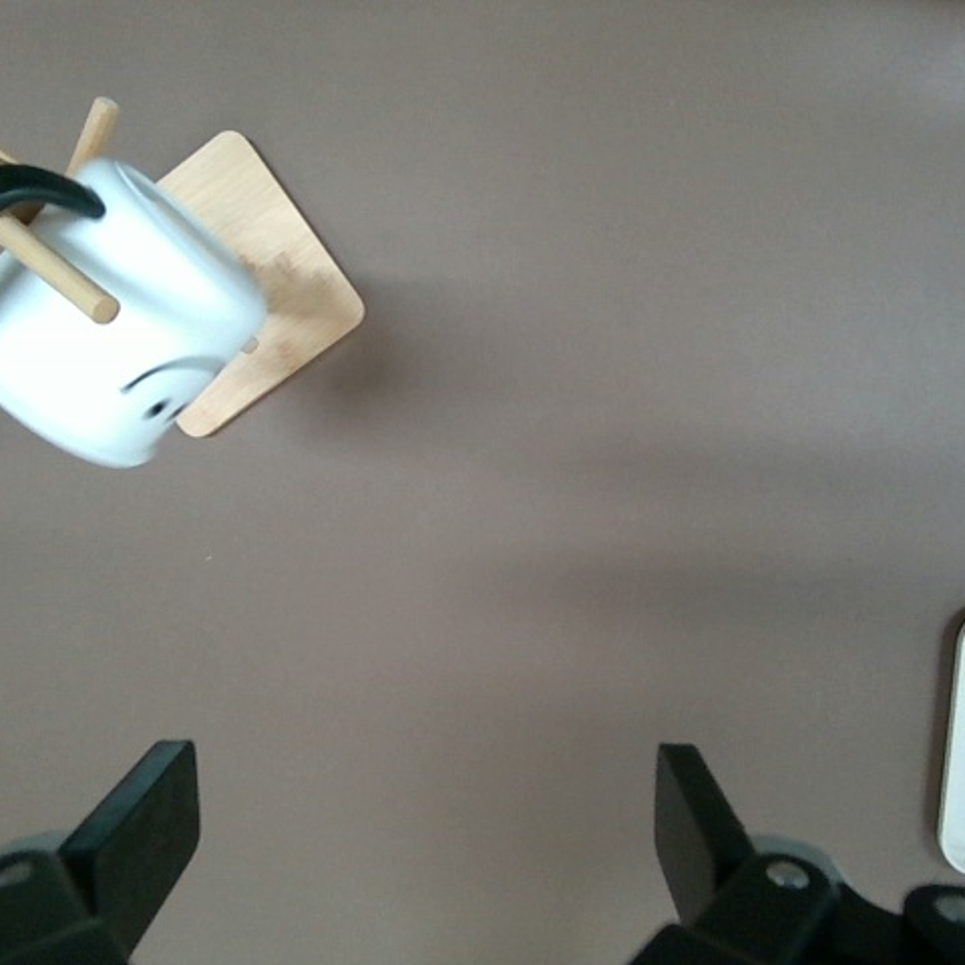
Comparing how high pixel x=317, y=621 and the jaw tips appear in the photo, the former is higher.
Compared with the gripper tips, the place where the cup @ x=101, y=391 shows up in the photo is higher.
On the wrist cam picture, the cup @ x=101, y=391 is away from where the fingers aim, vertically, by 0.088 metres up.
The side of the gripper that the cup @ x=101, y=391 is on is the left.
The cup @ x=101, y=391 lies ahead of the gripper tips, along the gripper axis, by 0.132 metres.
